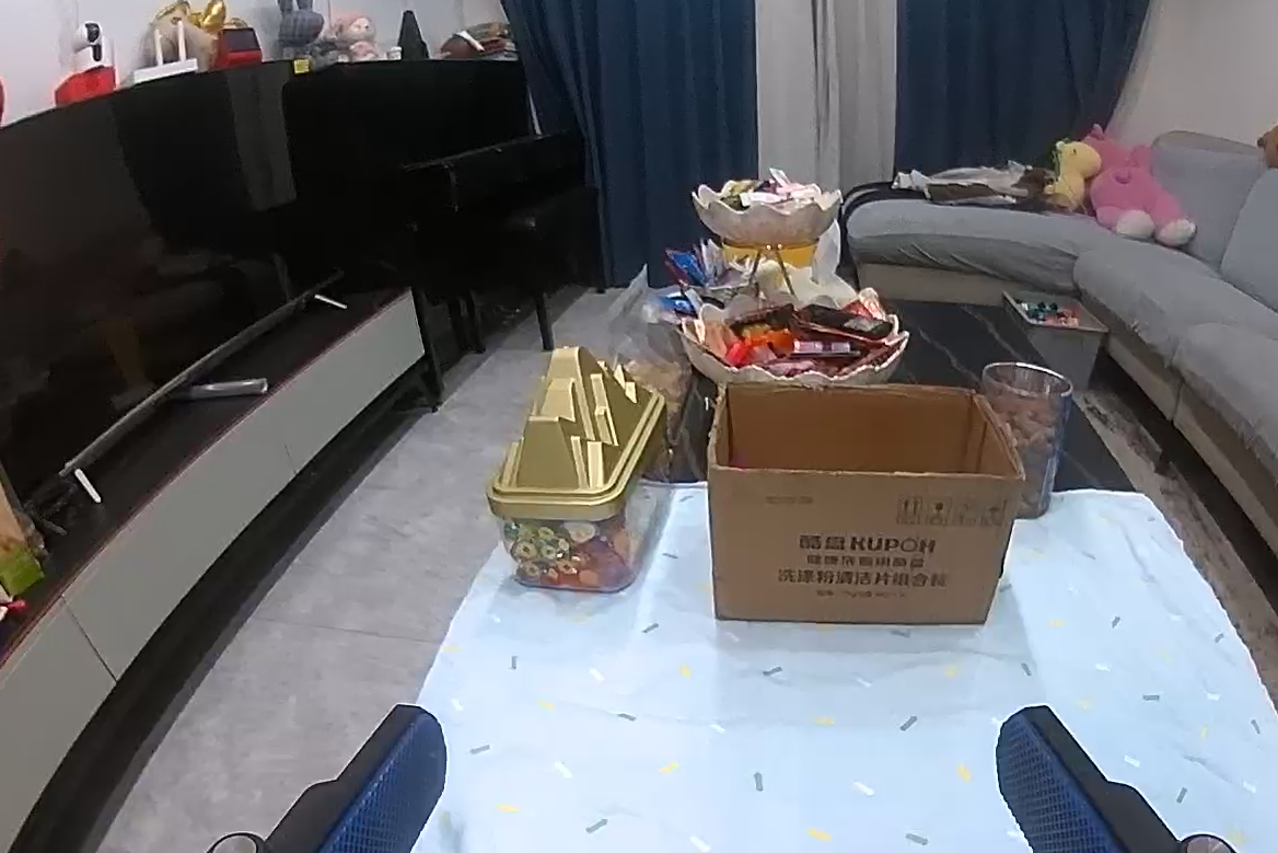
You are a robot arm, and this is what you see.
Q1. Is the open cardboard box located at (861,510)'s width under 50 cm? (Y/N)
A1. Y

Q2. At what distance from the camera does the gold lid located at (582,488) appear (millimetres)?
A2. 544 mm

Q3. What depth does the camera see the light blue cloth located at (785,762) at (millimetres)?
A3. 443 mm

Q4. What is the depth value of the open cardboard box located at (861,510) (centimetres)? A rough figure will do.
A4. 48 cm

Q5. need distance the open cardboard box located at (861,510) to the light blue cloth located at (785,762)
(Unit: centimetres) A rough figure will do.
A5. 19 cm

